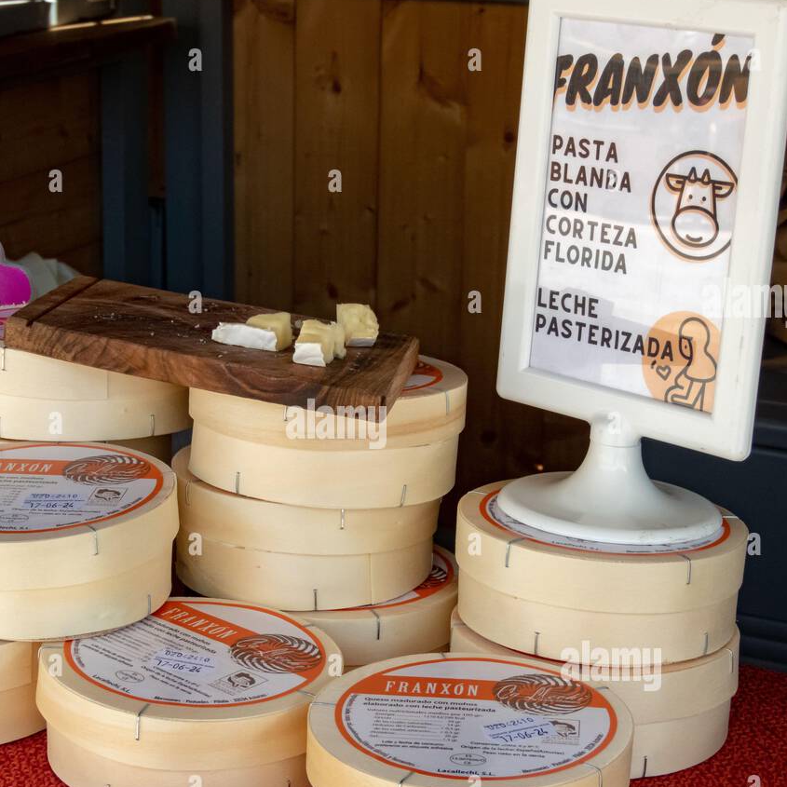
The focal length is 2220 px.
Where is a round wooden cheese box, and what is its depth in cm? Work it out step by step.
Position in the image: (185, 710)
Opposite edges: (47, 729), (337, 671)
Apparent size = √((337 − 47)² + (729 − 671)²) = 296 px
Physical size ≈ 12.4 cm
Distance = focal length × physical size / apparent size = 2220 × 12.4 / 296 = 93.0 cm
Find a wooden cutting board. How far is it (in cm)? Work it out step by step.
Position in the image: (190, 346)
Opposite edges: (12, 316), (404, 382)
Apparent size = √((404 − 12)² + (382 − 316)²) = 398 px
Physical size ≈ 18.7 cm
Distance = focal length × physical size / apparent size = 2220 × 18.7 / 398 = 104.3 cm
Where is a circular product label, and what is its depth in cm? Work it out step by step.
Position in the image: (476, 718)
Opposite edges: (335, 713), (616, 725)
Apparent size = √((616 − 335)² + (725 − 713)²) = 281 px
Physical size ≈ 11.5 cm
Distance = focal length × physical size / apparent size = 2220 × 11.5 / 281 = 90.9 cm
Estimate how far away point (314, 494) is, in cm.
100.6
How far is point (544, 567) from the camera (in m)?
0.946
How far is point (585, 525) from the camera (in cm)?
96.6
